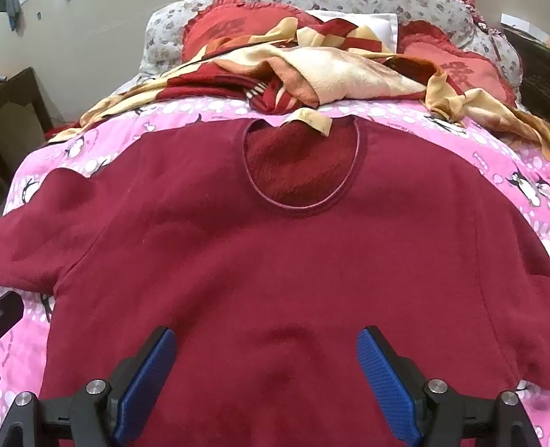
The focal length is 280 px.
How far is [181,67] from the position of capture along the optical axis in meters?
0.462

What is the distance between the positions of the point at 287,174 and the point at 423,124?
0.181 metres

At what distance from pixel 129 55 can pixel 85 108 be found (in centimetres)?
45.1

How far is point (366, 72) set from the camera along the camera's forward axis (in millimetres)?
302

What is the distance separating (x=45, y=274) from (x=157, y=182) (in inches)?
5.43

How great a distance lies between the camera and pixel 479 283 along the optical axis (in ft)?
0.503

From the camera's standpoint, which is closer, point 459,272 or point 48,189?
point 459,272

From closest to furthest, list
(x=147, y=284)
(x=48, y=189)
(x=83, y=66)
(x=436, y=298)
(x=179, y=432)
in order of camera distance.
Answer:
(x=179, y=432) → (x=436, y=298) → (x=147, y=284) → (x=48, y=189) → (x=83, y=66)

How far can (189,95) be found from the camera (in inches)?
13.01

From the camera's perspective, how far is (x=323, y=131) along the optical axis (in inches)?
9.27

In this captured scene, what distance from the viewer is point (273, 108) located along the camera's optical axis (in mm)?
291

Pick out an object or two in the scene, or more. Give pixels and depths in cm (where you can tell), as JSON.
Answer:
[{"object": "dark red sweater", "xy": [267, 268], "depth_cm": 18.8}, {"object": "pink penguin-print blanket", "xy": [539, 187]}]

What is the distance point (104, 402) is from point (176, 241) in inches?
6.23

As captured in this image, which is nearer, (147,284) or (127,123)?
(147,284)

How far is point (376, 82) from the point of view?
0.305 m

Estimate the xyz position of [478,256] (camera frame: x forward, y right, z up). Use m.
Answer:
(0.164, 0.149, -0.019)

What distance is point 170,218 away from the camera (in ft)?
0.709

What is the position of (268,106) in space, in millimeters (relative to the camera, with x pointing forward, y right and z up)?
(291, -7, 130)
